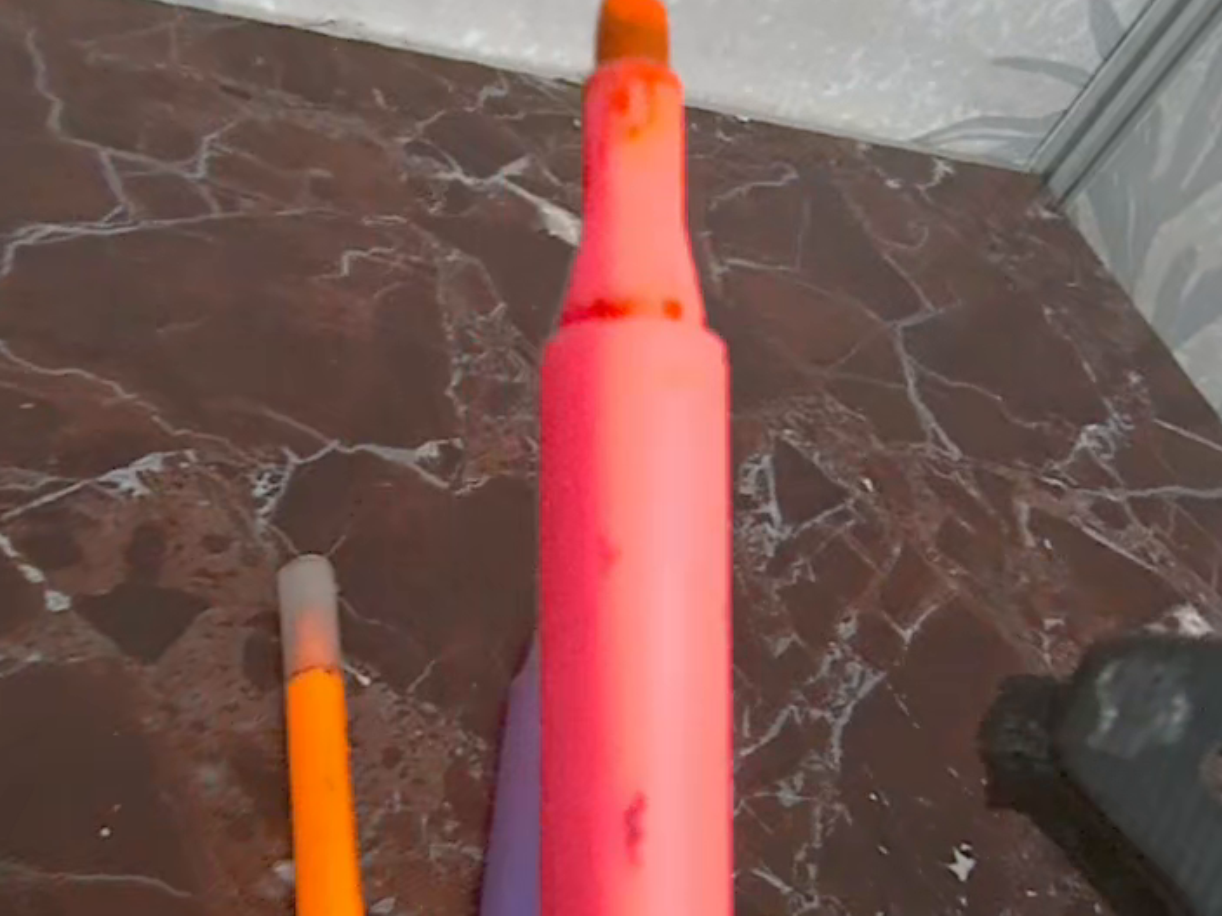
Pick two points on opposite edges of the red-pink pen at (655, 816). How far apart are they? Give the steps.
True size ≈ 1.4 cm
Edges: (543, 816), (730, 816)
Size in the image = 730 - 543 = 187 px
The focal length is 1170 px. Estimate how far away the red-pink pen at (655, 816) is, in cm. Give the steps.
Distance = focal length · true size / size in the image = 1170 · 1.4 / 187 = 8.8 cm
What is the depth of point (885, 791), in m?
0.402
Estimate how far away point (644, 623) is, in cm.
8.6
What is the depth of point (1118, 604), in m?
0.540
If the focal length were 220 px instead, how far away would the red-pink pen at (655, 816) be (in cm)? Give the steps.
Distance = focal length · true size / size in the image = 220 · 1.4 / 187 = 1.6 cm
